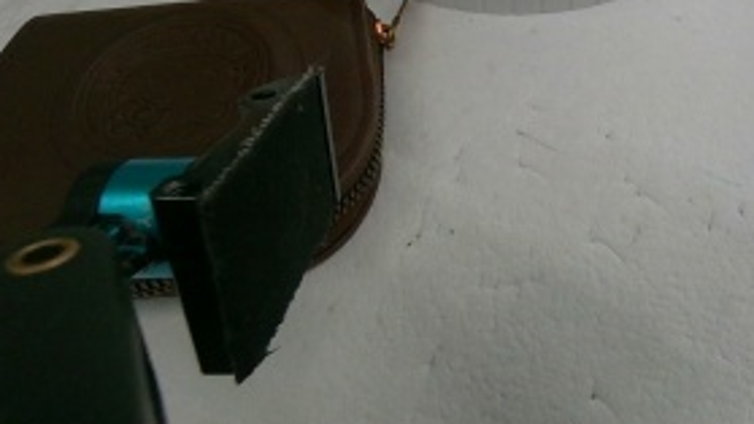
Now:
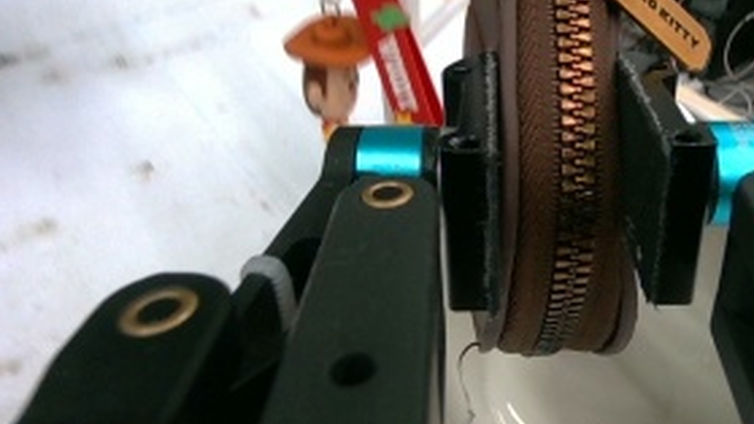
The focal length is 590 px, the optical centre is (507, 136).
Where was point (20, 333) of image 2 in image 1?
out of view
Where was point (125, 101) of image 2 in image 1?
out of view
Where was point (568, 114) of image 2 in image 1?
moved
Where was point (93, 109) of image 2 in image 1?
out of view
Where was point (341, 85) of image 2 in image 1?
out of view
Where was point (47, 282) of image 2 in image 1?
out of view
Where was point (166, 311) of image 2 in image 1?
on the gripper
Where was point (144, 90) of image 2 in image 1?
out of view
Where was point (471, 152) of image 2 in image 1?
on the gripper
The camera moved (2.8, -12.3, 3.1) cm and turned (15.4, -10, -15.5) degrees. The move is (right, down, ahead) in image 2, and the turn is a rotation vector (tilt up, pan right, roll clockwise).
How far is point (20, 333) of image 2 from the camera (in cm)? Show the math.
Same point in image 1: out of view, so can't triangulate
Depth by eye: about 23.5 cm
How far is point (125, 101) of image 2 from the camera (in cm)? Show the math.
Same point in image 1: out of view, so can't triangulate
Depth by eye: about 35.7 cm
